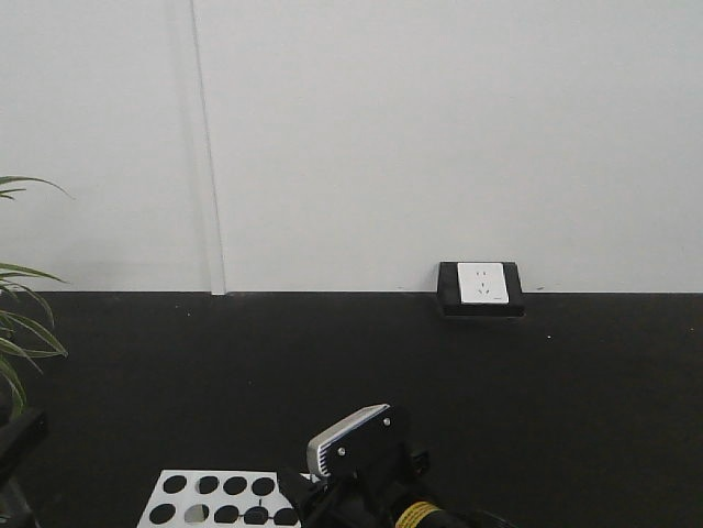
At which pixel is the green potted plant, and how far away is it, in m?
(20, 281), 1.071 m
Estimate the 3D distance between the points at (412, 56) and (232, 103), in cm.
31.5
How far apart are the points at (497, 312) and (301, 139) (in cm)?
47.1
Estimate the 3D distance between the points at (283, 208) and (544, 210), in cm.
48.7
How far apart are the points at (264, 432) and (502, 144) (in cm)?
62.5
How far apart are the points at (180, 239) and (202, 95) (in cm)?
27.7
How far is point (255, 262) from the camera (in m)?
1.05
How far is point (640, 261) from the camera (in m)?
1.04
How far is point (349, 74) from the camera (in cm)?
90.6
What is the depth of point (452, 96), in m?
0.92
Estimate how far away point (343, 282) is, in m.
1.07
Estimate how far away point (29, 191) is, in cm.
100.2
